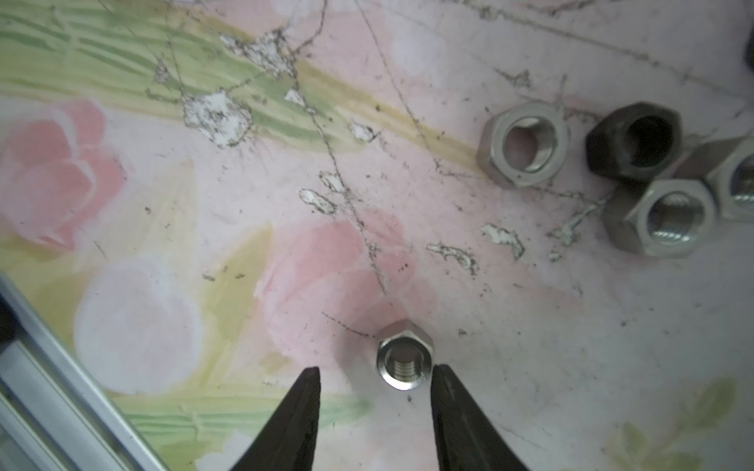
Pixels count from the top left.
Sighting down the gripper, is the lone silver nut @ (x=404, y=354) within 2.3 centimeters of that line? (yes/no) Yes.
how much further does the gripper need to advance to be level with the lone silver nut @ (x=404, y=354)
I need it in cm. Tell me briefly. Approximately 1.1 centimeters.
